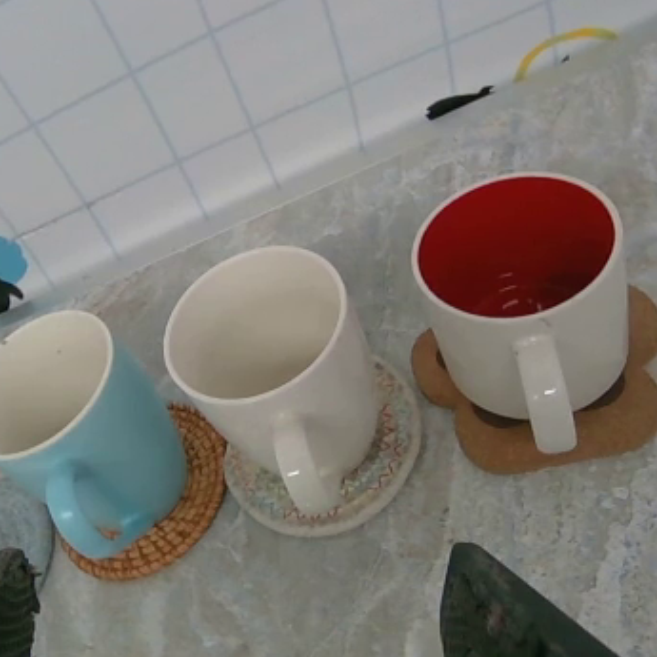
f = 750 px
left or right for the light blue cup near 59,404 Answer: left
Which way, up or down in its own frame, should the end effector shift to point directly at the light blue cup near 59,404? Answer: down
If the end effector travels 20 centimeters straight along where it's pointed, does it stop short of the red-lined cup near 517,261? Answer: yes
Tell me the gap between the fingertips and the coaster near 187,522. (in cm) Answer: 30.1 centimeters
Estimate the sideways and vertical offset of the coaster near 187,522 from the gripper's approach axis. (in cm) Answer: left 2.3 centimeters; down 19.3 centimeters
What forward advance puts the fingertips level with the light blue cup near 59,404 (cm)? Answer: 25.6 centimeters
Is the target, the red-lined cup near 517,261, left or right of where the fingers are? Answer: right
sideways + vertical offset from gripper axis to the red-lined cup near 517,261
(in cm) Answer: right 13.8 centimeters; down 6.2 centimeters
